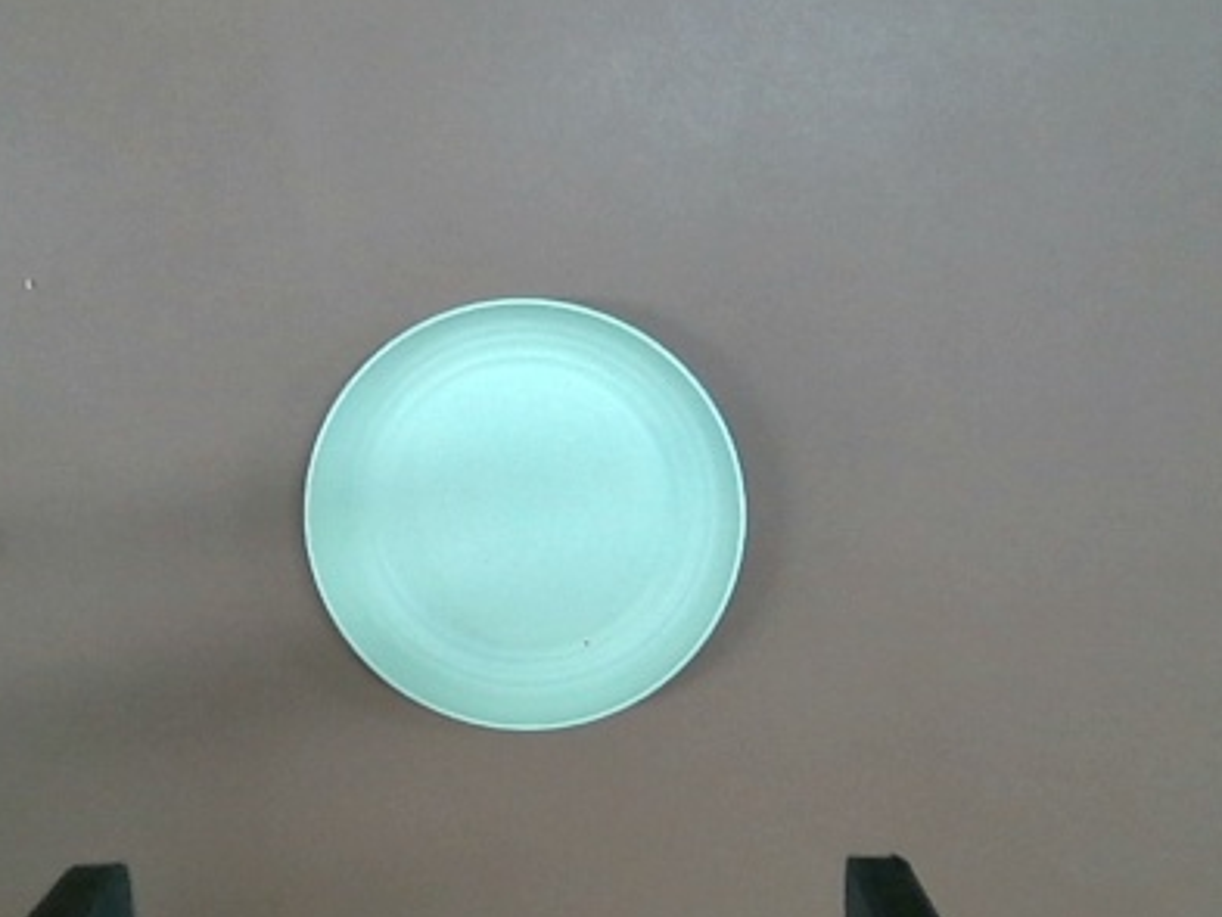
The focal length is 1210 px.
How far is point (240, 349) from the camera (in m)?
0.63
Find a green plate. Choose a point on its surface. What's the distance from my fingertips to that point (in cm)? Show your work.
Where the fingertips would meet: pixel (491, 881), depth: about 16.4 cm
Green plate: pixel (523, 477), depth: about 62.6 cm
Forward = object depth - fingertip depth = 62.6 - 16.4 = 46.2 cm
Right of the fingertips: about -1.3 cm
Down from the fingertips: about -4.2 cm
Distance = sqrt(forward^2 + right^2 + down^2) = sqrt(46.2^2 + (-1.3)^2 + (-4.2)^2) = 46.4 cm
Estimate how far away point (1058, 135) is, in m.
0.60
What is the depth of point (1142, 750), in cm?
65.2
